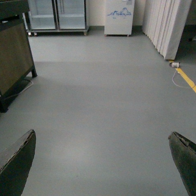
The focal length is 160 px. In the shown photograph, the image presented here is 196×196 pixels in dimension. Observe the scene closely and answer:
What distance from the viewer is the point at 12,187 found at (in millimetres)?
73

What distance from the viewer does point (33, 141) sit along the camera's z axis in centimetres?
9.1

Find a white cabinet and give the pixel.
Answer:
(119, 16)

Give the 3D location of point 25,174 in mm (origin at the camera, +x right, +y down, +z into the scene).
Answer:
(-38, 40, 83)

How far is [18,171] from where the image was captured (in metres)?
0.08

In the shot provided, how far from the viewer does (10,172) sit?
0.07 metres

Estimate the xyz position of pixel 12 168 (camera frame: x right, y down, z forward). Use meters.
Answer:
(-0.039, 0.032, 0.071)

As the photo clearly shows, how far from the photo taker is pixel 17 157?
7.4cm

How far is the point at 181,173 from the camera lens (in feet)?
0.30

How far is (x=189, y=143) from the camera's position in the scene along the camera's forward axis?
0.09 metres

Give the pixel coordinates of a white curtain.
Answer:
[166,24]

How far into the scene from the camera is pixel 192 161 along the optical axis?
82mm
